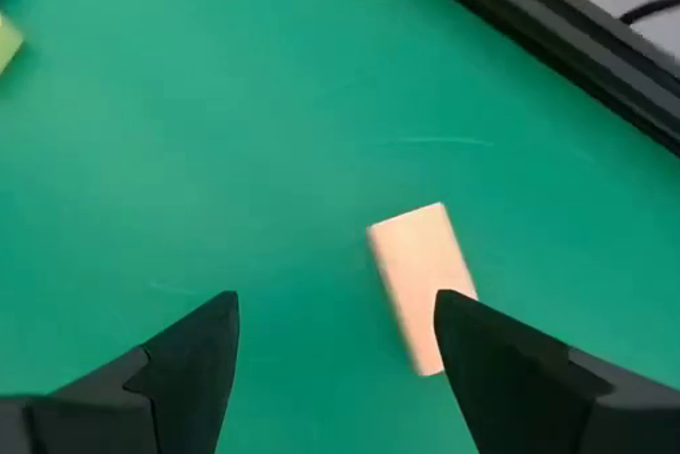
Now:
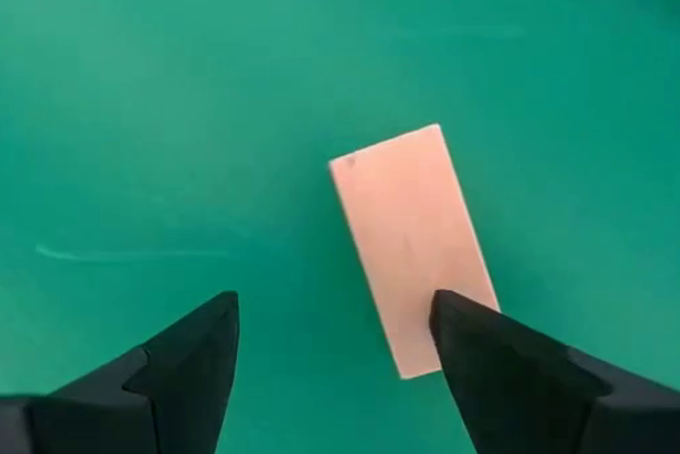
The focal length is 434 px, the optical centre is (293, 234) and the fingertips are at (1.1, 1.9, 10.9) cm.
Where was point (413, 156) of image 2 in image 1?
[425, 226]
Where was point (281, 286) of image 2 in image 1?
[328, 317]
